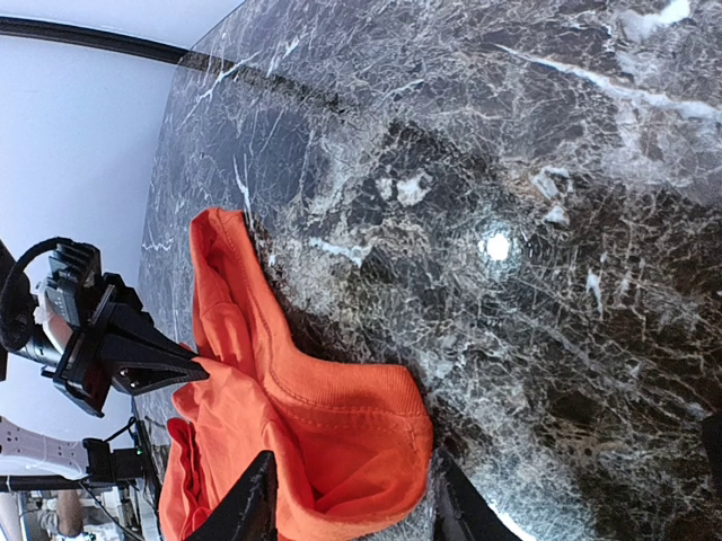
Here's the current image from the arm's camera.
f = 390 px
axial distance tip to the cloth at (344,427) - 38 mm.
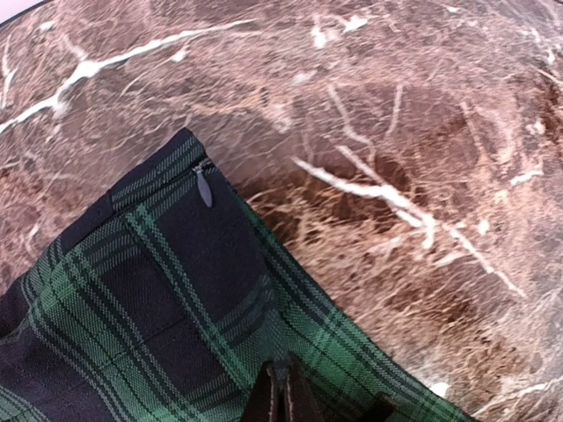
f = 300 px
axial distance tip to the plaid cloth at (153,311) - 32 mm.
